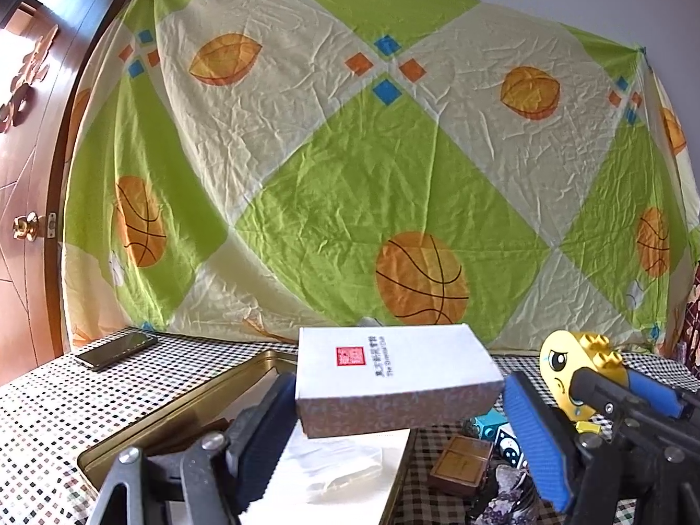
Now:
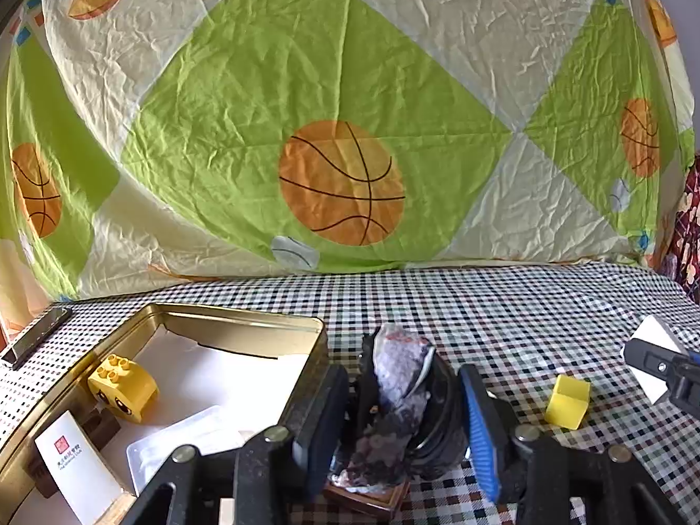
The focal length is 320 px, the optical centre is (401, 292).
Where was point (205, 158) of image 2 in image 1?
[317, 244]
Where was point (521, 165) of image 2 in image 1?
[556, 274]
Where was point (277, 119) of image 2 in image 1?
[379, 225]
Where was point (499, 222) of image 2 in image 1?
[536, 320]
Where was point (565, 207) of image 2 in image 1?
[589, 308]
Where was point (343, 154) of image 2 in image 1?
[426, 260]
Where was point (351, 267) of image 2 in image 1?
hidden
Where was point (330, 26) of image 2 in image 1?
[423, 154]
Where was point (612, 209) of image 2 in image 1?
[627, 307]
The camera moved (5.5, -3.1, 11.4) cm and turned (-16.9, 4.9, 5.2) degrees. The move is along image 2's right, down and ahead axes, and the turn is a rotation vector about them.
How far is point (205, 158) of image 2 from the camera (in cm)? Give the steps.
In image 1: (317, 244)
Lens distortion: too large to triangulate
Depth by eye ~ 30.8 cm
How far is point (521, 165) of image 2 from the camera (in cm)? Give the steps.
In image 1: (556, 274)
Lens distortion: too large to triangulate
Depth by eye ~ 41.0 cm
